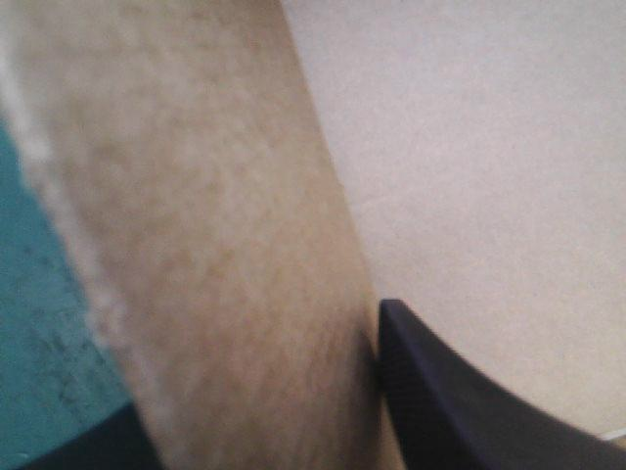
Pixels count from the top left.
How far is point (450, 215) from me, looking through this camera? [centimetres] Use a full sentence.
Point (450, 215) appears at a camera distance of 15.3 cm.
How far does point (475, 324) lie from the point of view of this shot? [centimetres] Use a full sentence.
Measured from the camera, point (475, 324) is 16.2 cm away.
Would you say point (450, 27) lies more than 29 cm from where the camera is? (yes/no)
no
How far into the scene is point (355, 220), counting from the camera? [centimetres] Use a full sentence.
The camera depth at point (355, 220) is 15.3 cm.
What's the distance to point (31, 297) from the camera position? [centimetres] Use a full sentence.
Point (31, 297) sits 15.5 cm from the camera.
